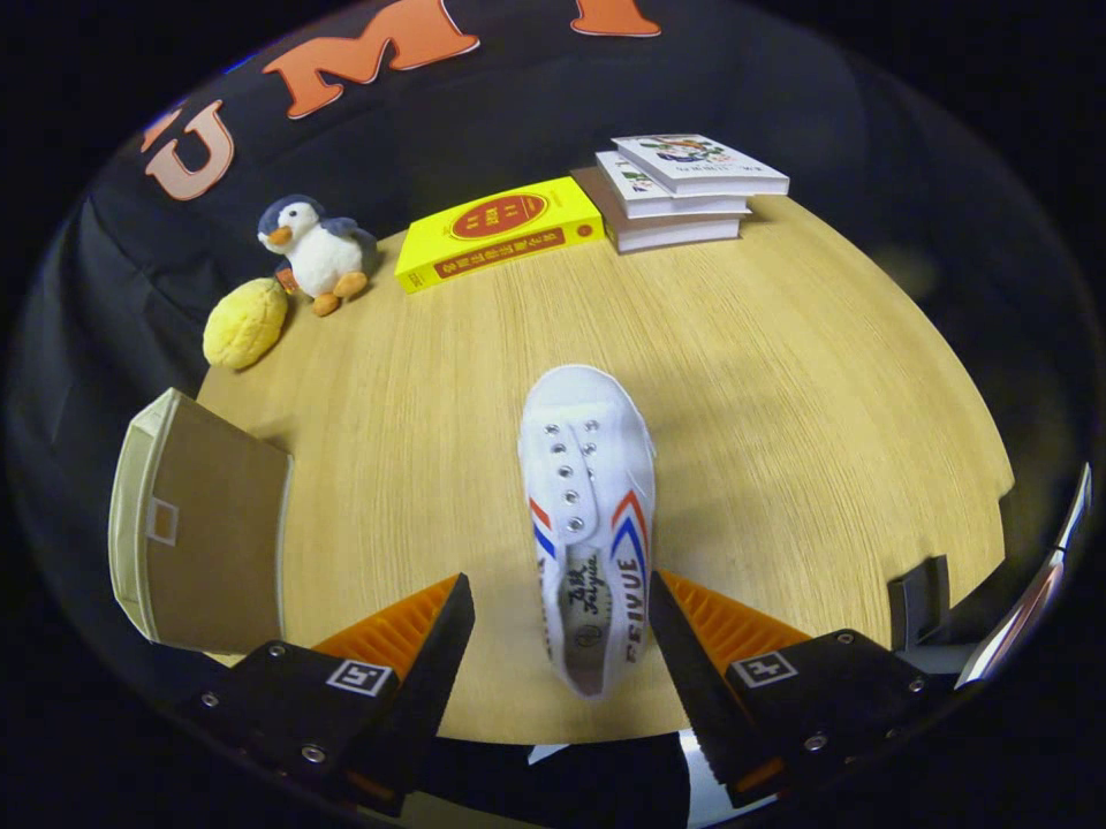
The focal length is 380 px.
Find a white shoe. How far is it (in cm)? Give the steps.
Location: (591, 507)
Opposite edges: (534, 539), (651, 522)
Apparent size = √((651 − 534)² + (539 − 522)²) = 118 px
Real size ≈ 6.5 cm
Depth = focal length × real size / apparent size = 380 × 6.5 / 118 = 20.9 cm
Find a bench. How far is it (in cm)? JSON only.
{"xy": [783, 380], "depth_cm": 26.6}
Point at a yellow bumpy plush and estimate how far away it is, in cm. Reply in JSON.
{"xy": [244, 322], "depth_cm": 40.4}
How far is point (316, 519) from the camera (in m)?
0.306
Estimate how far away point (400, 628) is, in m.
0.100
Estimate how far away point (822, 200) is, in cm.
36.2
